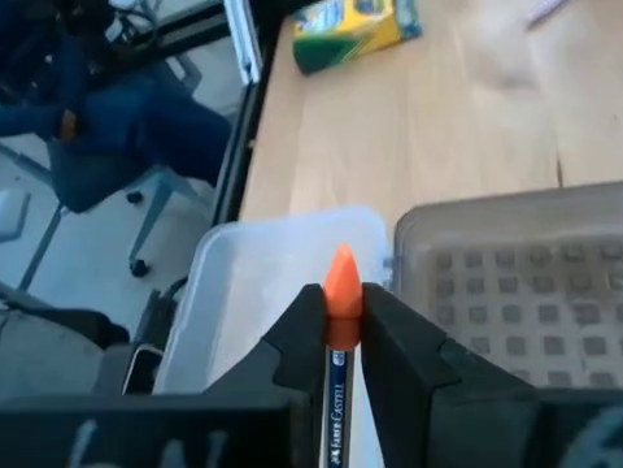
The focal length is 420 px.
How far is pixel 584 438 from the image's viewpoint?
35mm

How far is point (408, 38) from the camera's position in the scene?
1.253 feet

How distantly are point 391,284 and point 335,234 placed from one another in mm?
61

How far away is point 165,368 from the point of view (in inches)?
9.92

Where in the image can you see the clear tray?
[261, 293]

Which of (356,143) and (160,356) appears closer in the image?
(160,356)

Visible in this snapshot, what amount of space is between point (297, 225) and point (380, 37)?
19.7 centimetres

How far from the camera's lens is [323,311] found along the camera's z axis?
89 millimetres

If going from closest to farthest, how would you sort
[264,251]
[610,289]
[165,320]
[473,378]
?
[473,378] < [610,289] < [165,320] < [264,251]

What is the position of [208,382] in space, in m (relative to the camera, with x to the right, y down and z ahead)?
(-0.068, 0.098, 0.275)

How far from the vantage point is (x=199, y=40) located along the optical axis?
53.0 centimetres

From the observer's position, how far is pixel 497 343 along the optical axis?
218 mm

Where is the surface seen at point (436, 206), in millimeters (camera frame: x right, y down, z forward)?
(83, -18, 280)

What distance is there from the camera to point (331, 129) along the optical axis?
0.360 meters

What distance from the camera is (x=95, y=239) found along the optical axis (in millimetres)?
1774

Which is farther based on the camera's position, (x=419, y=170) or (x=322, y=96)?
(x=322, y=96)

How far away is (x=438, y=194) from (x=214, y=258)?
168mm

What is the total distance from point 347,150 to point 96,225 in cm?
177.5
